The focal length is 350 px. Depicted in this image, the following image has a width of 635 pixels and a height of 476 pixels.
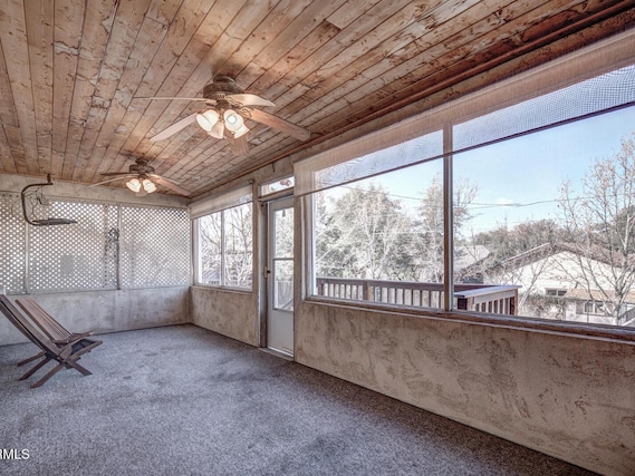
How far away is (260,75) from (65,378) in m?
3.26

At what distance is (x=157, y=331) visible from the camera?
5.33 metres

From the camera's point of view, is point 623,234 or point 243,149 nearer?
point 623,234

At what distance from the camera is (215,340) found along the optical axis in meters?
4.72

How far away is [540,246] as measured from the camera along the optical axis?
2182 millimetres

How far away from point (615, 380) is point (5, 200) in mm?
6516

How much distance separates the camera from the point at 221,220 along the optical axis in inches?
209

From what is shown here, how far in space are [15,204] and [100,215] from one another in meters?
1.04

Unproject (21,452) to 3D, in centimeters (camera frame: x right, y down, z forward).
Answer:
(-175, 126, 198)

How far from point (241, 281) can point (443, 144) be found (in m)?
3.57

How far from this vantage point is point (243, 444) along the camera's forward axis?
2.09m

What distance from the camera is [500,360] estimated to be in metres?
2.15

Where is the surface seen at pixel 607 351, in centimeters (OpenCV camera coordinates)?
(147, 58, 181)

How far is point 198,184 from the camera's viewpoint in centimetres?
529

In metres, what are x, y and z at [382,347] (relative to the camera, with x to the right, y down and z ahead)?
(0.52, 0.89, 2.84)

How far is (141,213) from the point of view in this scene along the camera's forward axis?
5705 mm

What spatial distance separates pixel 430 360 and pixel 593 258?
118cm

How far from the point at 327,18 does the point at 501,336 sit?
2057mm

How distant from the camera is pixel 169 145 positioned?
354cm

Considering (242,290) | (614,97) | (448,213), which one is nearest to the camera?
(614,97)

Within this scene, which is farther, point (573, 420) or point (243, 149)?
point (243, 149)

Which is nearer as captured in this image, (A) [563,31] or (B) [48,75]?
(A) [563,31]

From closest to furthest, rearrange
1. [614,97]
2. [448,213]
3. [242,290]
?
1. [614,97]
2. [448,213]
3. [242,290]
